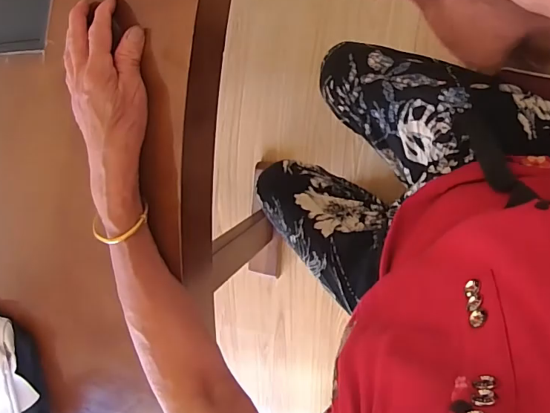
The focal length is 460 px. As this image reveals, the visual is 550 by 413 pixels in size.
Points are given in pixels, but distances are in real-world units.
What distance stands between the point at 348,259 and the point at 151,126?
299mm

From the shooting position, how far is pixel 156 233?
38.7cm

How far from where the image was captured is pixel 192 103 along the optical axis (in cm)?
37.3

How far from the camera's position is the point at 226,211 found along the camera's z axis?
117.0 cm

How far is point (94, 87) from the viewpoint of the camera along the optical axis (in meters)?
0.340

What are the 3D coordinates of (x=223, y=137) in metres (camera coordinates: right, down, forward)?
(-0.128, -0.162, 1.103)

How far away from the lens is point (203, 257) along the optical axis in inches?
17.23

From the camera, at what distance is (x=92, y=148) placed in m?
0.353

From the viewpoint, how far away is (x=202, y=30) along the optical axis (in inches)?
14.26

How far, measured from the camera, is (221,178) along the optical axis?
114.5cm

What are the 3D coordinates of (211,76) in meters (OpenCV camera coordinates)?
(-0.061, -0.112, 0.400)

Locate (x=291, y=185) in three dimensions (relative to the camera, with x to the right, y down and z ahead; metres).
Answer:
(0.023, -0.030, 0.647)

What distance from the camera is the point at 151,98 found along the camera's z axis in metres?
0.369
